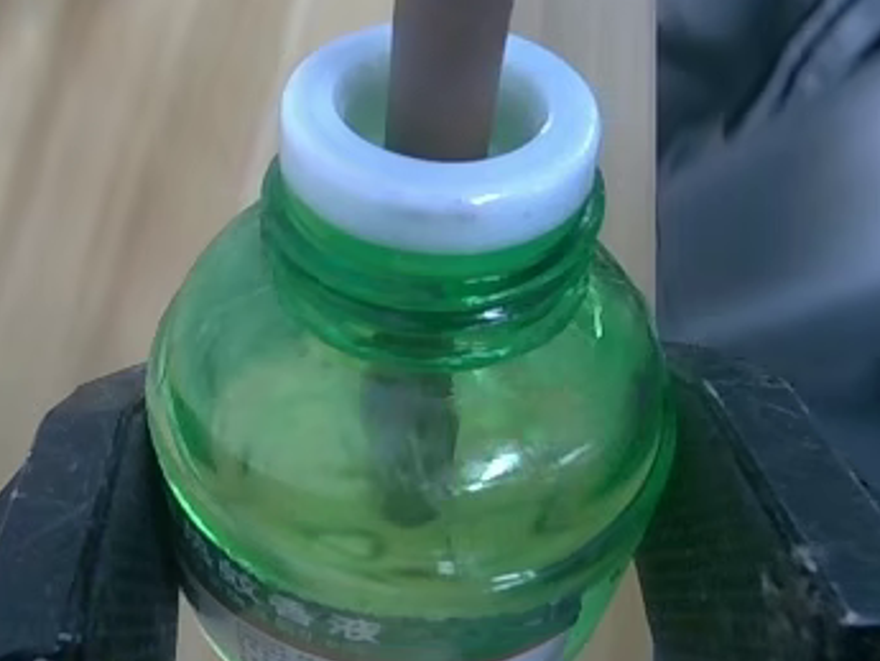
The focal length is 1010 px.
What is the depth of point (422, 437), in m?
0.07
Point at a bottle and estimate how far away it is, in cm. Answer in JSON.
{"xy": [411, 424], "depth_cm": 6.9}
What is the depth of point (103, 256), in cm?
24.2
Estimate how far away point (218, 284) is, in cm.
7.8
